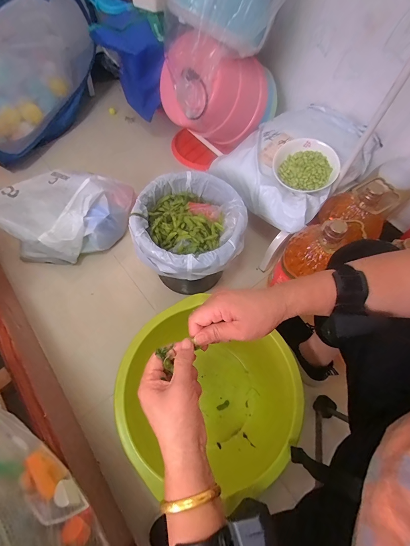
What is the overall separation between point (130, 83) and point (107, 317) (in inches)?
32.89

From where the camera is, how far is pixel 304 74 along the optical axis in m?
1.04

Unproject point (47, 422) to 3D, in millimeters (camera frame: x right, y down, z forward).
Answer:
(-298, 282, 512)

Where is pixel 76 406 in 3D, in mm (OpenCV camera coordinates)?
(-345, 356, 725)

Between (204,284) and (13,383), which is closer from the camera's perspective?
(13,383)

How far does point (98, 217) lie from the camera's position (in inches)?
32.91

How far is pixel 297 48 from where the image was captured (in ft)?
3.18

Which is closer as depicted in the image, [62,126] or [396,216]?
[396,216]

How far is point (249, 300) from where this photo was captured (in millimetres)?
313

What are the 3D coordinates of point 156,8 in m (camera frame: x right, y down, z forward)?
(-0.144, -0.790, 0.809)

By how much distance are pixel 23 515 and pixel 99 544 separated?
5.66 inches

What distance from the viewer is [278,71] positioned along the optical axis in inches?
42.88

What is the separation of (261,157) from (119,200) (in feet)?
1.59

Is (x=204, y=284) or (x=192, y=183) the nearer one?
(x=192, y=183)

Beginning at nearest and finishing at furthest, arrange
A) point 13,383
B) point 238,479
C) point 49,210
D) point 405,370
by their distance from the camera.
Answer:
point 405,370, point 13,383, point 238,479, point 49,210

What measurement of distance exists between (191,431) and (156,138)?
138.9cm

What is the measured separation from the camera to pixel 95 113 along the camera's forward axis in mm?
1278

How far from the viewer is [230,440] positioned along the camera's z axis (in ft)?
2.29

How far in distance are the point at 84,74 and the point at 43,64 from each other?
0.15m

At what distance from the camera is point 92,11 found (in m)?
1.06

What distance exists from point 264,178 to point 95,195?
51.6 centimetres

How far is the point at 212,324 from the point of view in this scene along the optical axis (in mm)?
325

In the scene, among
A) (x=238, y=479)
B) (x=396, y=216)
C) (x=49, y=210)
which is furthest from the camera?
(x=396, y=216)
